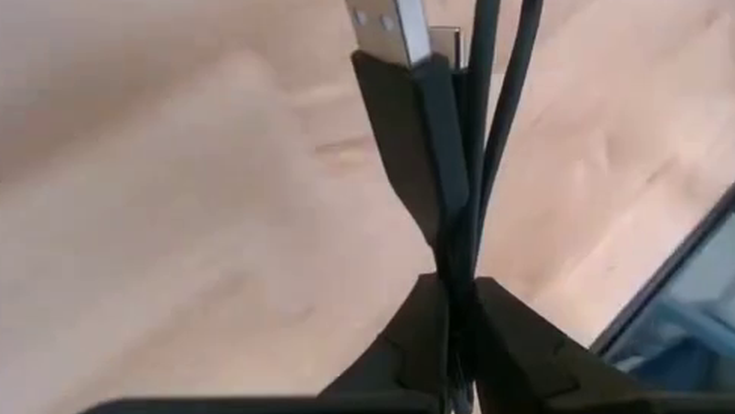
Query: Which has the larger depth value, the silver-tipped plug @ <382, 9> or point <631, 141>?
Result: Given the silver-tipped plug @ <382, 9> and point <631, 141>, the farther one from the lens is point <631, 141>.
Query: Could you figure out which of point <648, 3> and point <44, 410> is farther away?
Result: Of the two, point <648, 3> and point <44, 410>, the farther is point <648, 3>.
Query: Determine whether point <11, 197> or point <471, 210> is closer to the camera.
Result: Depth-wise, of point <11, 197> and point <471, 210>, the nearer is point <471, 210>.
